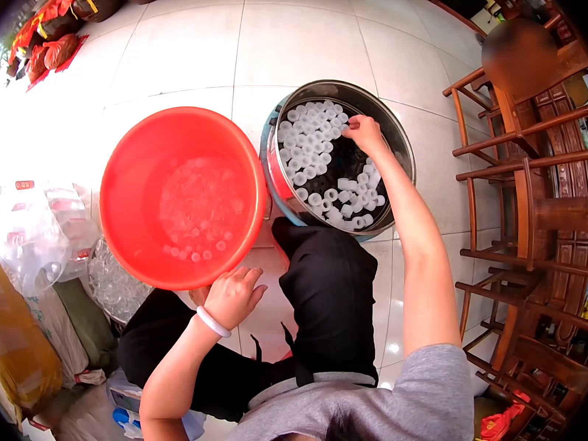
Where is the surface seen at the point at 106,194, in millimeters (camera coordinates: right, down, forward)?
(-386, -55, 346)

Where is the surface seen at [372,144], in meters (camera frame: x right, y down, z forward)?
(0.146, -0.140, 0.382)

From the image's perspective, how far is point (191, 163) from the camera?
0.525 meters

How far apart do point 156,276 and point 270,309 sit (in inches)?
16.21

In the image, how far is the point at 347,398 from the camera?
19.0cm

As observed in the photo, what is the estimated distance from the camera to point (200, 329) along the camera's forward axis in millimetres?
262

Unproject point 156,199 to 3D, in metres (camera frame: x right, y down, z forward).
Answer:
(-0.385, -0.059, 0.551)

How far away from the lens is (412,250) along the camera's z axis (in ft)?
0.975

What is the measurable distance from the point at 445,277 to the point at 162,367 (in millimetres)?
410

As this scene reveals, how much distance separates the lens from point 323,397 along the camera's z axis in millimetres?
207

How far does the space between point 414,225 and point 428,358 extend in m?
0.192

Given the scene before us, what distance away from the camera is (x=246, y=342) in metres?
0.711

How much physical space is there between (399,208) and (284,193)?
7.80 inches

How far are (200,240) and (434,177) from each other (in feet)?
3.116

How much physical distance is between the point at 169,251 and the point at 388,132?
2.048 ft

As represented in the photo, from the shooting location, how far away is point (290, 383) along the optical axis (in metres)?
0.321

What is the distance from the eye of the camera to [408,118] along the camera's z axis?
2.678 feet

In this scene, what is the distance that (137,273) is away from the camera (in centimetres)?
35.8
